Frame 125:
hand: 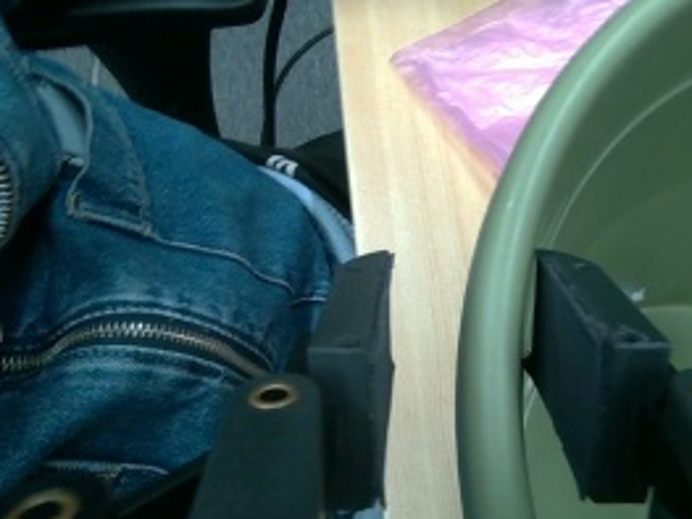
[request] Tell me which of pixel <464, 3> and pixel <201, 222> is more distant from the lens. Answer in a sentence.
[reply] Pixel <464, 3> is further.
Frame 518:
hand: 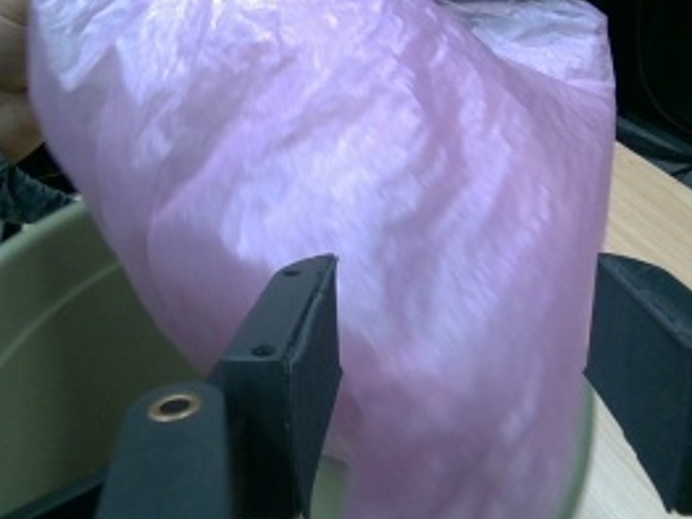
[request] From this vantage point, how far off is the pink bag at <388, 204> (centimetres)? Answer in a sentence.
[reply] It's about 11.3 centimeters away.
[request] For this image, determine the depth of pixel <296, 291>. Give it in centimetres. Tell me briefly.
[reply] Somewhere near 8.7 centimeters.
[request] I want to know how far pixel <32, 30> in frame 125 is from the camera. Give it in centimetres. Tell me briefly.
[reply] Estimated at 41.6 centimeters.
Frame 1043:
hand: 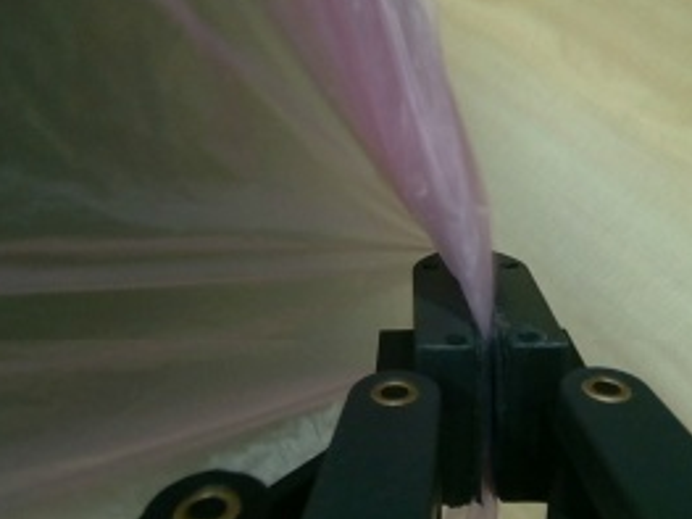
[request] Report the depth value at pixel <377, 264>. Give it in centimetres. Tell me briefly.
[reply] Maybe 23.3 centimeters.
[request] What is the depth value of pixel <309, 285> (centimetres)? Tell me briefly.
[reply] Close to 23.5 centimeters.
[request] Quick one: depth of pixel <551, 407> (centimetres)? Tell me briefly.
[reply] Around 7.5 centimeters.
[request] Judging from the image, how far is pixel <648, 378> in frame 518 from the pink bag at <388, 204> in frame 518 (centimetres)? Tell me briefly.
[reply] Close to 5.7 centimeters.
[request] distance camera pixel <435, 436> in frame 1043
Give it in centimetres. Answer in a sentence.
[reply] That's 6.2 centimeters.
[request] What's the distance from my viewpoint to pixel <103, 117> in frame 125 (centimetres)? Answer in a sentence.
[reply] It's about 29.9 centimeters away.
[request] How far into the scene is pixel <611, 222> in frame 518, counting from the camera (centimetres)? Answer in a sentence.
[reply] It's roughly 50.4 centimeters from the lens.
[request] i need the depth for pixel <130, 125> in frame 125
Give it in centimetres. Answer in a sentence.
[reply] Its depth is about 32.3 centimeters.
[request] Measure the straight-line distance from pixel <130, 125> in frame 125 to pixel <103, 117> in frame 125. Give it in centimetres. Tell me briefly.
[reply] Estimated: 2.4 centimeters.
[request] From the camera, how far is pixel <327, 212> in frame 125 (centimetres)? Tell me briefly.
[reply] About 38.6 centimeters.
